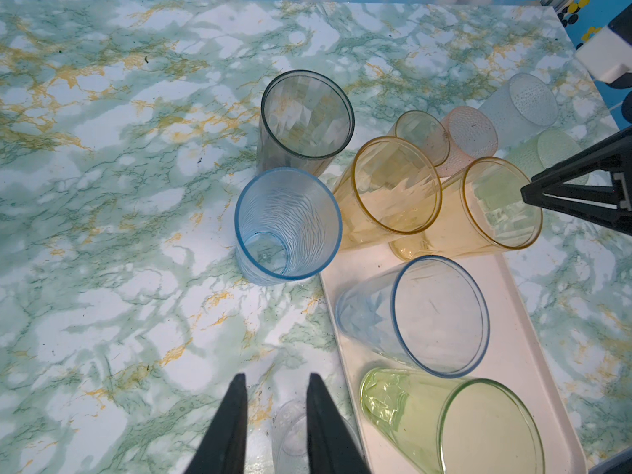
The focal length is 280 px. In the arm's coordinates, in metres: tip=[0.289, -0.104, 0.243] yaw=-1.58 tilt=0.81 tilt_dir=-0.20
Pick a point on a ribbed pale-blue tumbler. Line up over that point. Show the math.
Ribbed pale-blue tumbler: pixel (287, 210)
Going straight down, the gripper lands at: (231, 347)
Offset right in the picture ≈ 0.045 m
Offset up in the picture ≈ 0.121 m
Picture right, in the arm's axes = (cos(yaw), sin(yaw)) = (cos(-1.58), sin(-1.58)) = (-0.009, -1.000)
Picture up, in the arm's axes = (-sin(yaw), cos(yaw)) = (1.000, -0.009)
Move = offset right * picture right + offset up * picture up = 0.045 * (-0.009, -1.000) + 0.121 * (1.000, -0.009) = (0.121, -0.046) m
Target = tip + move = (0.289, -0.104) + (0.121, -0.046) = (0.410, -0.150) m
Distance to move = sqrt(0.121^2 + (-0.046)^2) = 0.129 m
Lined up before moving (within 0.02 m)? 0.129 >= 0.02, so no
